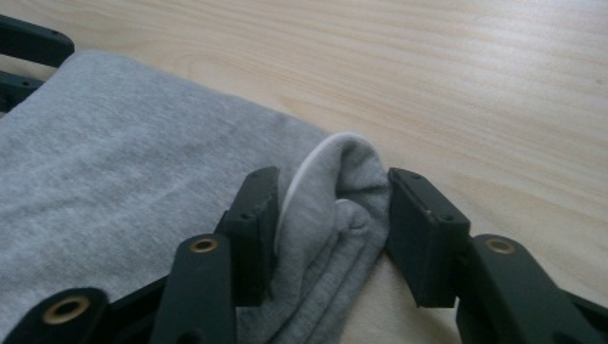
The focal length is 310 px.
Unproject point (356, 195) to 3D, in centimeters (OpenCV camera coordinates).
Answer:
(1.7, 0.7, 9.7)

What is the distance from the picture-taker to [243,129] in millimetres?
127

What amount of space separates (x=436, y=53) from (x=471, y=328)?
5.04 inches

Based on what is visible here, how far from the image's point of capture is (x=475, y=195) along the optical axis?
0.112 meters

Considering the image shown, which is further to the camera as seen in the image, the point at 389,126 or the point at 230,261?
the point at 389,126

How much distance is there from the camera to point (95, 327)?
5.0cm

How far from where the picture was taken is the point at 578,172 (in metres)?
0.108

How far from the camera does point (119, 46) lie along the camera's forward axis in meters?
0.220

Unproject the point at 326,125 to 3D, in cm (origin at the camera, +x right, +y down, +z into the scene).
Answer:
(1.1, -2.2, 14.3)

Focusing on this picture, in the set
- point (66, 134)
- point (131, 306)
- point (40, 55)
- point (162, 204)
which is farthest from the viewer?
point (40, 55)

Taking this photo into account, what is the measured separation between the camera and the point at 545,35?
0.142 metres

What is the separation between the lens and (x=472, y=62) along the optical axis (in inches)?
5.63

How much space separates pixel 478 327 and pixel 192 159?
0.102 m

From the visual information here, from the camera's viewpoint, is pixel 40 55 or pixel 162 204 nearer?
pixel 162 204

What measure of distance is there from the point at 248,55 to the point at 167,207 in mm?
115

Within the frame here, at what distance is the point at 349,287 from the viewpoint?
0.286 feet

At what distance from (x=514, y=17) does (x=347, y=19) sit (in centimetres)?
8.3

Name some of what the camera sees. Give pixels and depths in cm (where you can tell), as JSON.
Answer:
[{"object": "garment", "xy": [129, 156], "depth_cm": 11.9}, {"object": "white drawstring", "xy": [309, 162]}]
